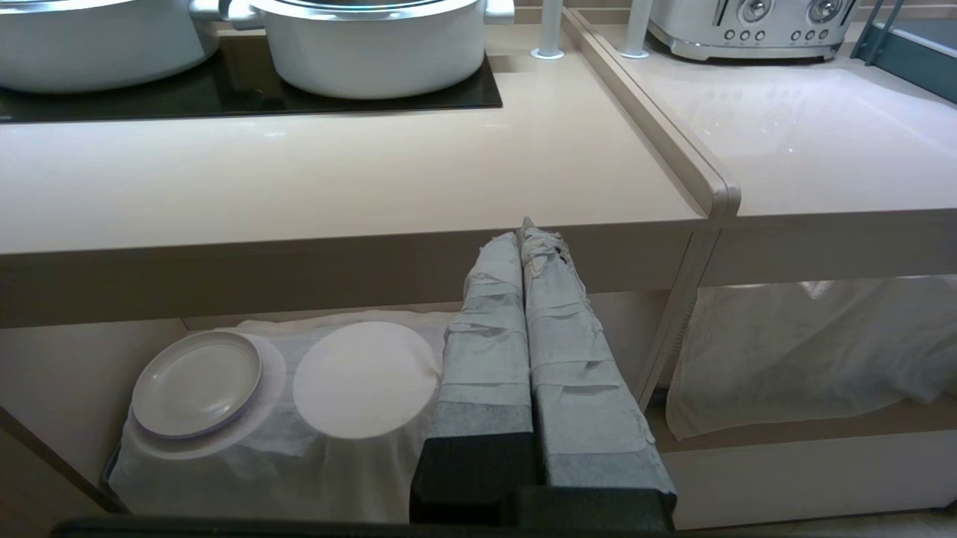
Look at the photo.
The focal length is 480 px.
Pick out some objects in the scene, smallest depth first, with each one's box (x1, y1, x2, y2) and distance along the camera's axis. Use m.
1. silver cooking pot: [230, 0, 514, 99], 0.590 m
2. silver cooking pot: [0, 0, 218, 93], 0.603 m
3. black induction cooktop: [0, 37, 502, 124], 0.705 m
4. blue-gray dish rack: [852, 0, 957, 103], 0.719 m
5. white cloth: [108, 311, 455, 523], 0.731 m
6. white plate: [124, 335, 286, 460], 0.793 m
7. white plate: [132, 331, 262, 438], 0.794 m
8. white cloth: [666, 276, 957, 439], 0.804 m
9. white round placemat: [293, 321, 440, 439], 0.808 m

